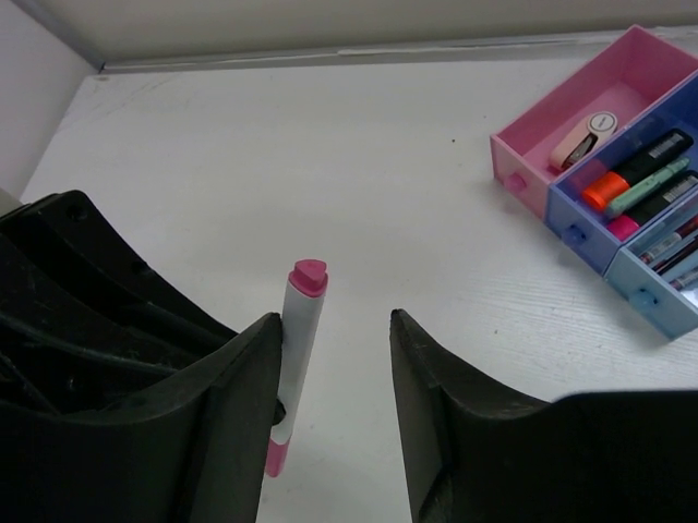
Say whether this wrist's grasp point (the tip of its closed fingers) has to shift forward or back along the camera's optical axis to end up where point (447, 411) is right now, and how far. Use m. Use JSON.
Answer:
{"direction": "back", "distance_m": 0.079}

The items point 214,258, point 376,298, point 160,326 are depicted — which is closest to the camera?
point 160,326

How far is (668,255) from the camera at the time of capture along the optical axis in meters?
0.370

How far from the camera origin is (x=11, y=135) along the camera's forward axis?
2.425 feet

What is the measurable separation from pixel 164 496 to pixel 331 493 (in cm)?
38.8

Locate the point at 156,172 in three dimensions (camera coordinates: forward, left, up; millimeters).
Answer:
(645, 293, 138)

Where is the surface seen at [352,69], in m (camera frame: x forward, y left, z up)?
(0.583, -0.002, 0.266)

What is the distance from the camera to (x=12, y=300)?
14.0 centimetres

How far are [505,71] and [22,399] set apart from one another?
534 mm

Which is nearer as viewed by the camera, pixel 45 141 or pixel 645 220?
pixel 645 220

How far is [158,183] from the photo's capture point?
634 mm

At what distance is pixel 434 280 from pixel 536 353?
0.117 m

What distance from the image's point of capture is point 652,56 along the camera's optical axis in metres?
0.390

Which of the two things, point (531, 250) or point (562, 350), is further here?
point (531, 250)

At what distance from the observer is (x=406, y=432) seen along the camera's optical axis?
0.384 ft

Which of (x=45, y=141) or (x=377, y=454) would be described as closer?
(x=377, y=454)

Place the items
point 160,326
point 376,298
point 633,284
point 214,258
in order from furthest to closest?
point 214,258, point 376,298, point 633,284, point 160,326

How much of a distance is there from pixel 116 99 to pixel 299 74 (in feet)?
1.196

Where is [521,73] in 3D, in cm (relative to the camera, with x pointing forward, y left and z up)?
(49.2, -19.7, 22.0)

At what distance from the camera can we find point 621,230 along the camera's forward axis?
381 millimetres

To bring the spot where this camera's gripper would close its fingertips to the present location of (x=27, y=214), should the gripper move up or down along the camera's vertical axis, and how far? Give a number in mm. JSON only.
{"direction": "up", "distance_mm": 38}

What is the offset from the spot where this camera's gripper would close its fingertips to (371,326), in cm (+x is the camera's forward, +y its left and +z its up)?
(29.9, -2.6, -4.5)

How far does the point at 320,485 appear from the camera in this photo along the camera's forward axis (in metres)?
0.410

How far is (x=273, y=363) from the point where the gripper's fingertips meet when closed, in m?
0.027

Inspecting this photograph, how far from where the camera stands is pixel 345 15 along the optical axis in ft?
1.864

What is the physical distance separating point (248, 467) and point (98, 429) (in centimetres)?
6.7

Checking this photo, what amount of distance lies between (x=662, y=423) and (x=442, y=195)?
456 mm
